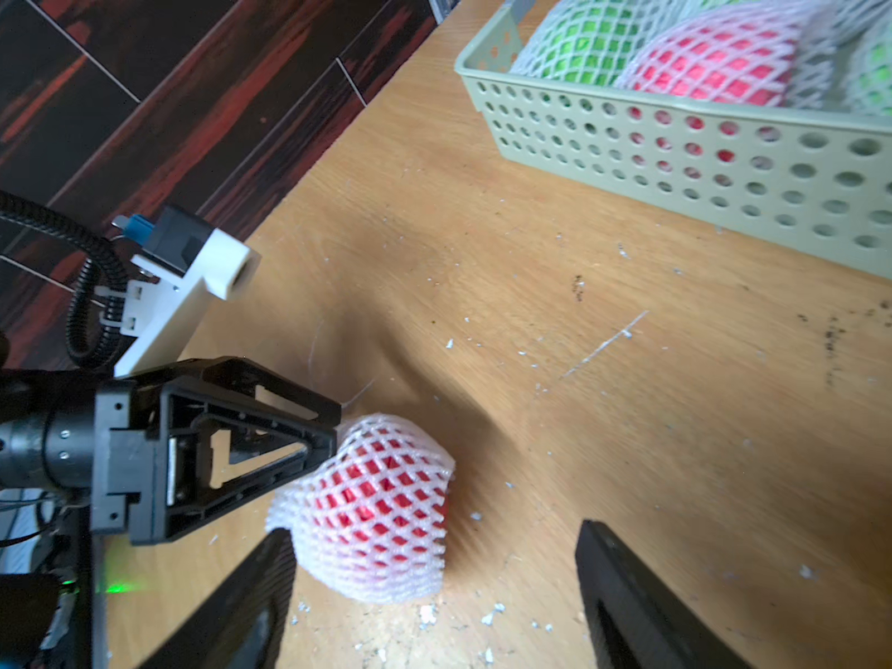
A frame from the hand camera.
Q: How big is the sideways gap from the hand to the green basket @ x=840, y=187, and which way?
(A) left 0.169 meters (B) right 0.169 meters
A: B
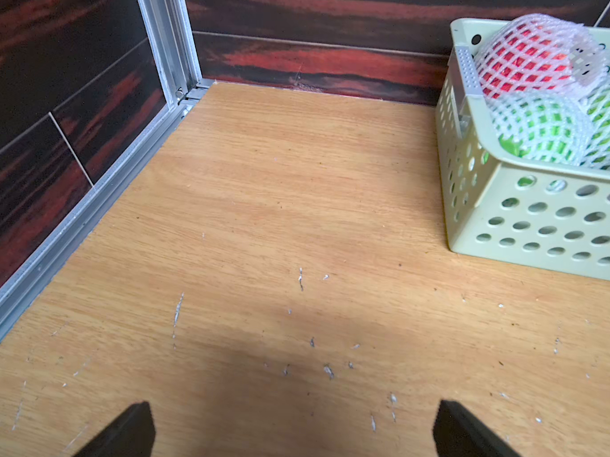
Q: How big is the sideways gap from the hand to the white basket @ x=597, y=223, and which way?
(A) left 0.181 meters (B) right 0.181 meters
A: B
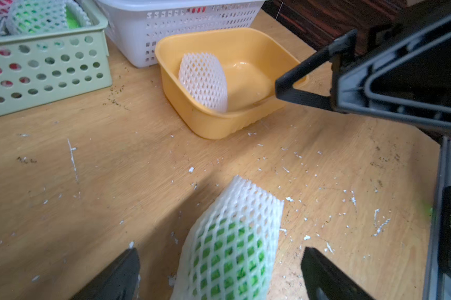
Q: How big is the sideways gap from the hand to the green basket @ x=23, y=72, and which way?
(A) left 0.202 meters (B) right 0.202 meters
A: A
